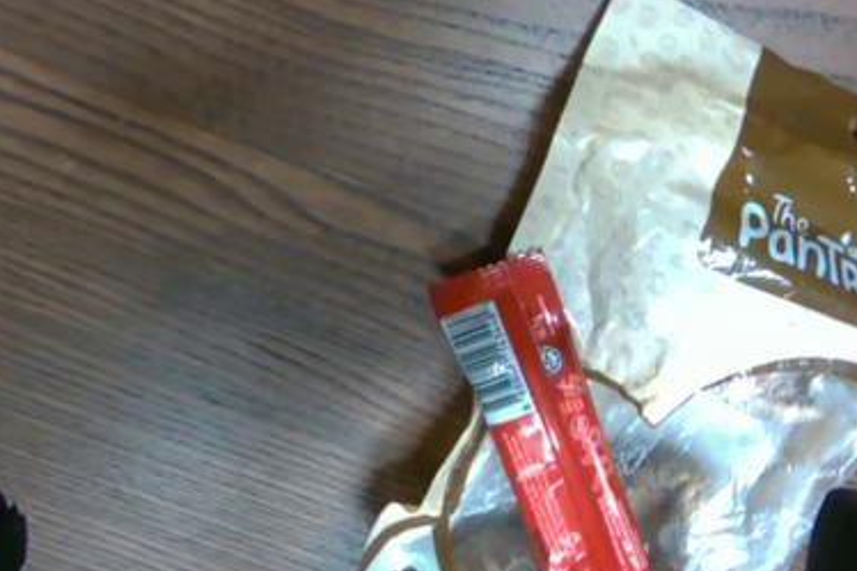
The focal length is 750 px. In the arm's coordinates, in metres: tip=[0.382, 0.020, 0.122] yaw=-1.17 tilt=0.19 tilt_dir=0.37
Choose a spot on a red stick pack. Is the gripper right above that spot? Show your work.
Red stick pack: at (498, 303)
Where the gripper would land: (397, 270)
Offset right in the picture ≈ 0.027 m
Offset up in the picture ≈ -0.005 m
Picture right, in the arm's axes = (cos(yaw), sin(yaw)) = (cos(-1.17), sin(-1.17)) = (0.390, -0.921)
Picture up, in the arm's axes = (-sin(yaw), cos(yaw)) = (0.921, 0.390)
Move = offset right * picture right + offset up * picture up = 0.027 * (0.390, -0.921) + (-0.005) * (0.921, 0.390) = (0.006, -0.027) m
Target = tip + move = (0.382, 0.020) + (0.006, -0.027) = (0.388, -0.007) m
Distance to move = sqrt(0.006^2 + (-0.027)^2) = 0.028 m
Lined up (within 0.02 m)? 0.028 >= 0.02, so no
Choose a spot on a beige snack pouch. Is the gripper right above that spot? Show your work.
Beige snack pouch: at (803, 255)
Where the gripper would land: (397, 270)
Offset right in the picture ≈ 0.105 m
Offset up in the picture ≈ 0.011 m
Picture right, in the arm's axes = (cos(yaw), sin(yaw)) = (cos(-1.17), sin(-1.17)) = (0.390, -0.921)
Picture up, in the arm's axes = (-sin(yaw), cos(yaw)) = (0.921, 0.390)
Move = offset right * picture right + offset up * picture up = 0.105 * (0.390, -0.921) + 0.011 * (0.921, 0.390) = (0.051, -0.092) m
Target = tip + move = (0.382, 0.020) + (0.051, -0.092) = (0.433, -0.072) m
Distance to move = sqrt(0.051^2 + (-0.092)^2) = 0.105 m
Lined up (within 0.02 m)? 0.105 >= 0.02, so no
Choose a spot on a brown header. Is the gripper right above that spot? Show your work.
Brown header: at (839, 189)
Where the gripper would land: (397, 270)
Offset right in the picture ≈ 0.116 m
Offset up in the picture ≈ 0.027 m
Picture right, in the arm's axes = (cos(yaw), sin(yaw)) = (cos(-1.17), sin(-1.17)) = (0.390, -0.921)
Picture up, in the arm's axes = (-sin(yaw), cos(yaw)) = (0.921, 0.390)
Move = offset right * picture right + offset up * picture up = 0.116 * (0.390, -0.921) + 0.027 * (0.921, 0.390) = (0.070, -0.096) m
Target = tip + move = (0.382, 0.020) + (0.070, -0.096) = (0.452, -0.076) m
Distance to move = sqrt(0.070^2 + (-0.096)^2) = 0.119 m
Lined up (within 0.02 m)? 0.119 >= 0.02, so no
